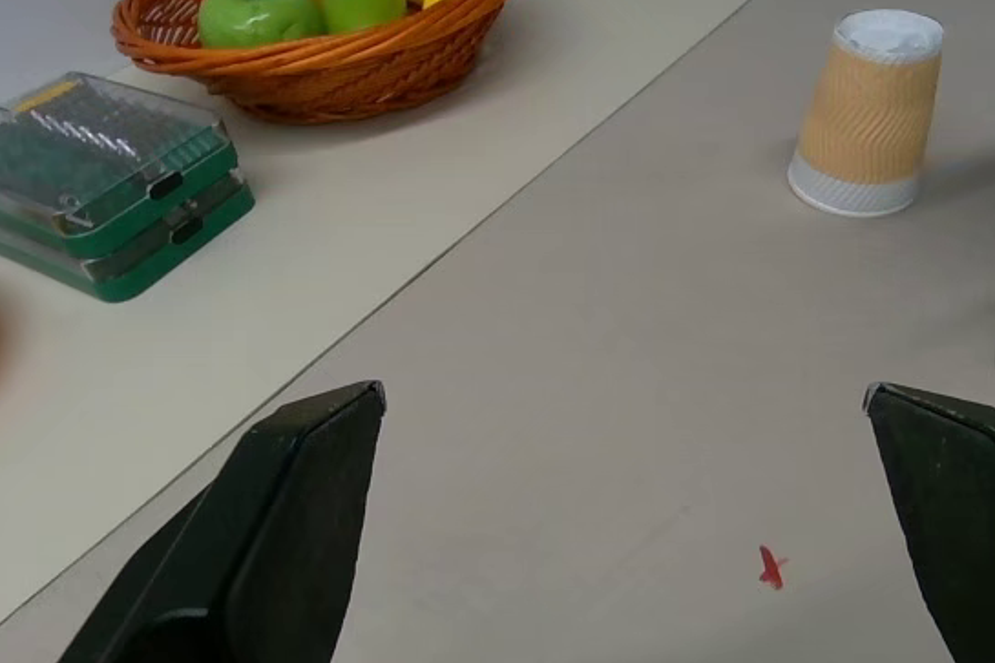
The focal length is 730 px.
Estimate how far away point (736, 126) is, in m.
0.443
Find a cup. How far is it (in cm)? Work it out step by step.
Position in the image: (857, 163)
Opposite edges: (846, 213), (887, 9)
Size in the image = √((887 - 846)² + (213 - 9)²) = 208 px
Real size ≈ 9.9 cm
Depth = focal length · real size / size in the image = 730 · 9.9 / 208 = 34.7 cm
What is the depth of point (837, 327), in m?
0.322
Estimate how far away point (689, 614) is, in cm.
23.8
